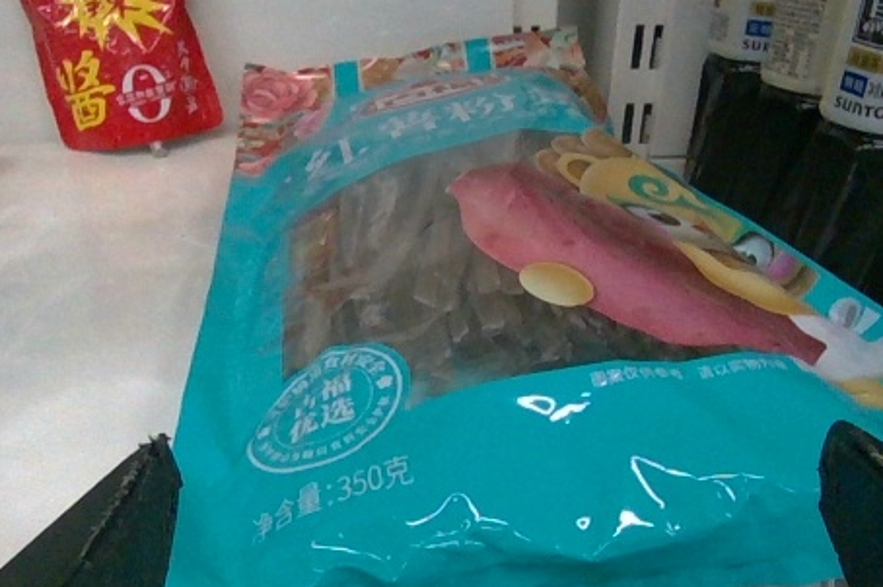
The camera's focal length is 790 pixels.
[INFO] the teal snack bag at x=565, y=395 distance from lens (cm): 17.4
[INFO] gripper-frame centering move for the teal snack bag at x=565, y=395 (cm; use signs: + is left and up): (-2.2, -3.5)
